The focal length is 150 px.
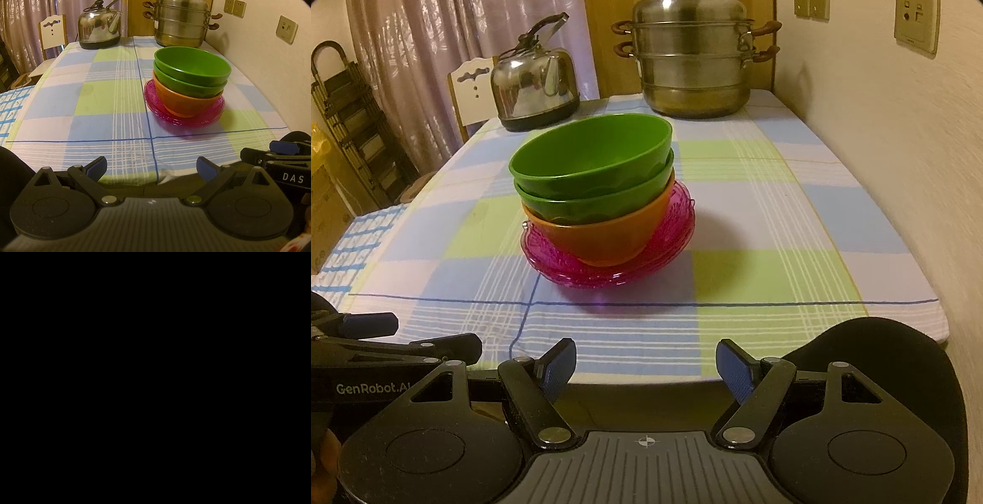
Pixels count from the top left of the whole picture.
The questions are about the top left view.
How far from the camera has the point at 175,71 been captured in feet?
0.69

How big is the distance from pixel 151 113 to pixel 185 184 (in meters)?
0.17

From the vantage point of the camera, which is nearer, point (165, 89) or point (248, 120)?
point (165, 89)

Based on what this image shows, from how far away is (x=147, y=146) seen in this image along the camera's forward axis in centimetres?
27.7

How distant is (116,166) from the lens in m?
0.24

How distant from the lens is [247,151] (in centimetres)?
15.0

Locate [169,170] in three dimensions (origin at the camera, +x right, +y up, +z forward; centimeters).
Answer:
(3.0, -8.3, 24.6)

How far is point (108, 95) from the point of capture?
373mm

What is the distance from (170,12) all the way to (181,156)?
1.931 ft

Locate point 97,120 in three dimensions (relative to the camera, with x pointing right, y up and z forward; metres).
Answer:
(-0.122, 0.008, 0.311)

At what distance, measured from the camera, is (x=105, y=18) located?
50.3cm

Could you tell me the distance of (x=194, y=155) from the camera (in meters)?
0.27

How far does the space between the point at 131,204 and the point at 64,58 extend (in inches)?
27.82

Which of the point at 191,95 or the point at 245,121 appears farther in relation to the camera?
the point at 245,121

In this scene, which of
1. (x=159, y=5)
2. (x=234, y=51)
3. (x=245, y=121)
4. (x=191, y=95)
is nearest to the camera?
(x=191, y=95)

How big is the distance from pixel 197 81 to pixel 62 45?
1.79 metres

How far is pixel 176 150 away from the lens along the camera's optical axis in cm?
27.4
